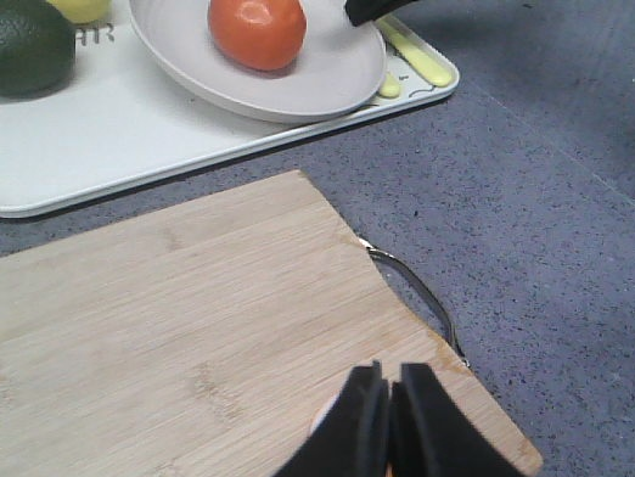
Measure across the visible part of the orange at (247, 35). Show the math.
Real size ~ 6.8 cm
Endpoints: (212, 35), (304, 35)
Size in the image = 304 - 212 = 92 px
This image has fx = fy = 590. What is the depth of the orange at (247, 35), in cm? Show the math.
Distance from the camera = focal length * real size / size in the image = 590 * 6.8 / 92 = 43.6 cm
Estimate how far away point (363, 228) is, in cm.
39.3
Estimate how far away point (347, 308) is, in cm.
32.6
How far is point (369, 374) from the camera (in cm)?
11.5
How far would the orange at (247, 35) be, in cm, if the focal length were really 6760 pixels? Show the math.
Distance from the camera = focal length * real size / size in the image = 6760 * 6.8 / 92 = 499.7 cm
